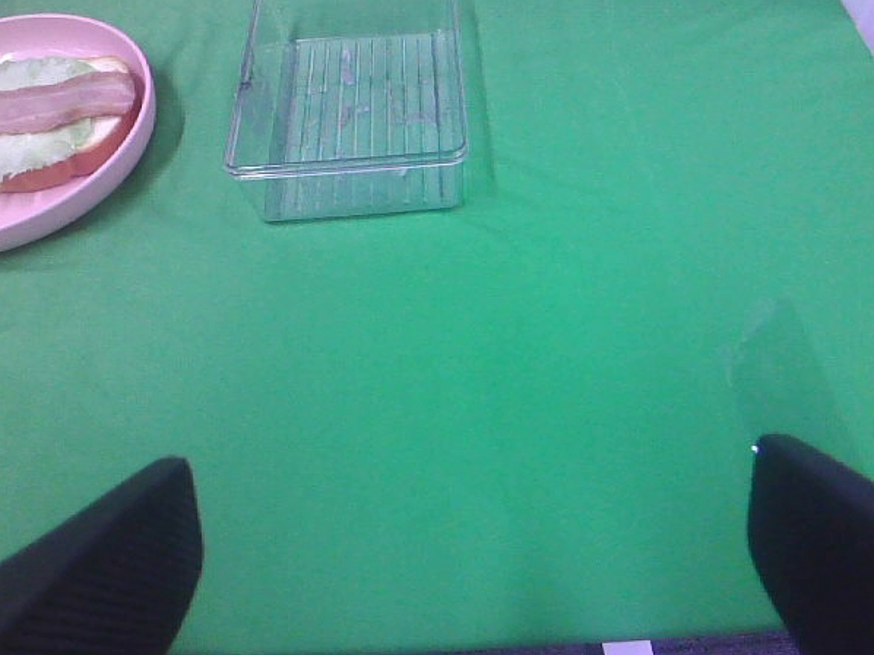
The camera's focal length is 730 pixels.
In the pointing direction, the distance still to close between the jaws and the plate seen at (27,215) is 29.9 centimetres.
The plate is positioned to the gripper's left.
